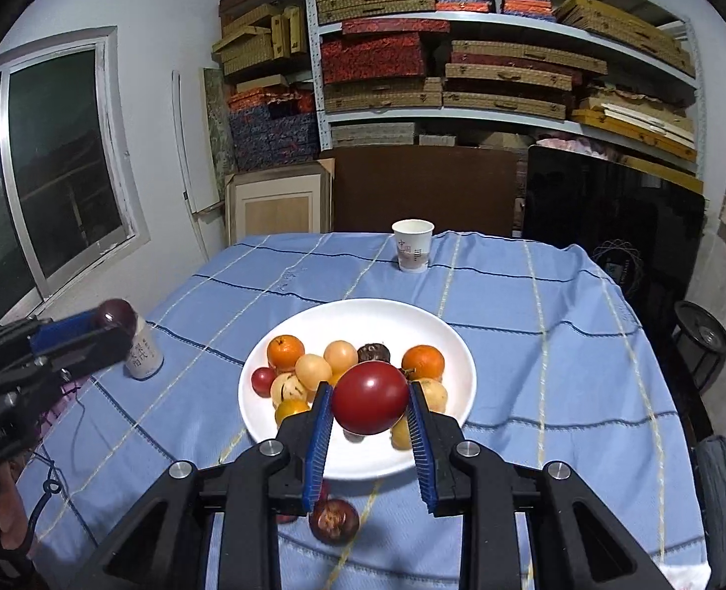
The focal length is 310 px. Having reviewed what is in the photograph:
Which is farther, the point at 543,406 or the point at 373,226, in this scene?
the point at 373,226

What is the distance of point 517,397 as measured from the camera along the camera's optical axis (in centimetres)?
28.8

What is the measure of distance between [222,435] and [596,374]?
0.461 metres

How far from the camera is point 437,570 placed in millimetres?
162

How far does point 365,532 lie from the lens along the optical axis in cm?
20.1

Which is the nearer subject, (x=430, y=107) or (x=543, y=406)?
(x=543, y=406)

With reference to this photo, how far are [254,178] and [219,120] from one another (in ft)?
1.498

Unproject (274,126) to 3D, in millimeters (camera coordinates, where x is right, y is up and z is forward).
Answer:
(-482, 915, 1435)

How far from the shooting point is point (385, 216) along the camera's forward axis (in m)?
1.384

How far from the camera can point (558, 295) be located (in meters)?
0.454

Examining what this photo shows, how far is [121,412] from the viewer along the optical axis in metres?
0.314

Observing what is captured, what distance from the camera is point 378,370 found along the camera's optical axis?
0.115m

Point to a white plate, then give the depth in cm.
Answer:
(444, 333), 36.4 cm

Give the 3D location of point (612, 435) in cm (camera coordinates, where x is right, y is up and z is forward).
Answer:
(26.9, -14.7, 22.1)

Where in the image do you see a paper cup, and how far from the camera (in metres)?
(413,252), 0.531 metres

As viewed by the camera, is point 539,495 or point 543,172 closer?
point 539,495

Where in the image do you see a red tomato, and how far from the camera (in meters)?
[370,398], 0.107 meters

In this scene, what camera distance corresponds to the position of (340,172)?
4.496 ft

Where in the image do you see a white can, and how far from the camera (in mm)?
(144, 355), 362 mm

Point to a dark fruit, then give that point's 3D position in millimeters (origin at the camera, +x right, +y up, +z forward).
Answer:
(334, 521), at (-24, -179, 195)

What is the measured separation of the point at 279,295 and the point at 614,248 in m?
1.324

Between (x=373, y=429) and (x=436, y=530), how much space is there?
17.6cm
